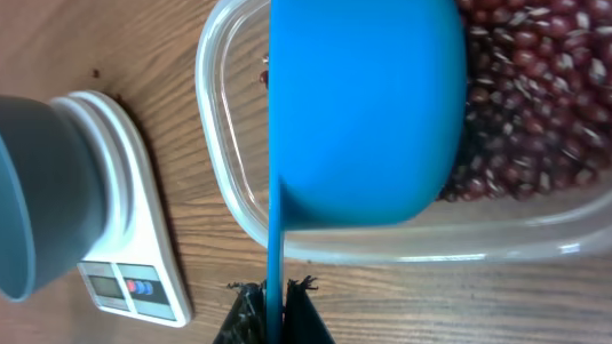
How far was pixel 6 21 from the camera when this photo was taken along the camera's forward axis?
0.411 metres

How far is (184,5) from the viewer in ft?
0.841

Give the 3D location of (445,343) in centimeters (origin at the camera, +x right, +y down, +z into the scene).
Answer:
(7.5, 9.3, 20.5)

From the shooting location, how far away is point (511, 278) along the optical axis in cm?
18.0

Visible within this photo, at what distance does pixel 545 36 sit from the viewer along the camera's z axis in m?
0.123

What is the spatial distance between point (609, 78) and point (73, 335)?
602 mm

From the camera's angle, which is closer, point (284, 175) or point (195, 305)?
point (284, 175)

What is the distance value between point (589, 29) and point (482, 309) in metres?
0.135

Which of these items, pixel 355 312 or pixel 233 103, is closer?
pixel 233 103

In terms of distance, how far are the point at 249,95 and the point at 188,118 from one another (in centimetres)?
11.9

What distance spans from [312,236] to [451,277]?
0.088 m

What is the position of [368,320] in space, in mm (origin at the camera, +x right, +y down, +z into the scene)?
(38, 90, 228)

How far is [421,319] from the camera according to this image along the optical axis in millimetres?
209

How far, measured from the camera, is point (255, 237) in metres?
0.162

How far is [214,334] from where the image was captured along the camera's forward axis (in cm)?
31.4

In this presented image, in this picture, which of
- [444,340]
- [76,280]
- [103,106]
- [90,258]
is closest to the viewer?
[444,340]

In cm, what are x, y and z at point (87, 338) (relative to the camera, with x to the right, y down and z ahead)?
(-28.2, 21.6, 46.2)

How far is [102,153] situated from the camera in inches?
10.98

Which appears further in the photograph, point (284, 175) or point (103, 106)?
point (103, 106)

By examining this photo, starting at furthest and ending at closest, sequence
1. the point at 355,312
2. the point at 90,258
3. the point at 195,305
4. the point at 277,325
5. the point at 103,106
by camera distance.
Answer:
the point at 90,258 → the point at 195,305 → the point at 103,106 → the point at 355,312 → the point at 277,325

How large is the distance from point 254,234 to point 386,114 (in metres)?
0.091

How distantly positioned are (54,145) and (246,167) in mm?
170

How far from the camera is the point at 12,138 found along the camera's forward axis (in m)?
0.227
